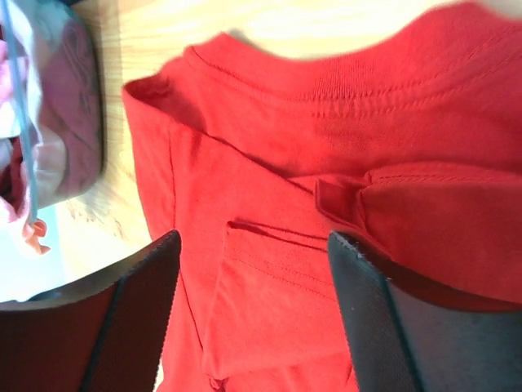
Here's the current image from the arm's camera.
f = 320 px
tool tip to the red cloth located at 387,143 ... 7 centimetres
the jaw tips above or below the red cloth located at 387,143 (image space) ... below
